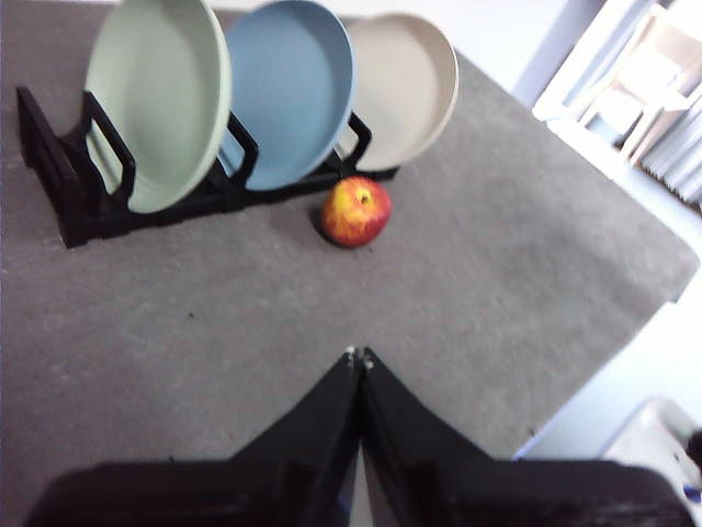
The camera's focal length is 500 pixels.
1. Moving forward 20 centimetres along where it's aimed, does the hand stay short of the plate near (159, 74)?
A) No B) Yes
B)
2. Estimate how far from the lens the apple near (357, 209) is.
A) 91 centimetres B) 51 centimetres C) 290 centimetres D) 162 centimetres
B)
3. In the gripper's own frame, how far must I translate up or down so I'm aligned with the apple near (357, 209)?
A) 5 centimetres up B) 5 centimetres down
B)
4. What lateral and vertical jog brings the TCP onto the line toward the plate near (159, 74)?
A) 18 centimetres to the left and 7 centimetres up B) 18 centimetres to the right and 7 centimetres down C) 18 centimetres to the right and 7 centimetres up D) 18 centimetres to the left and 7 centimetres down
A)
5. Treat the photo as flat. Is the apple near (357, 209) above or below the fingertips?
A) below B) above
B)
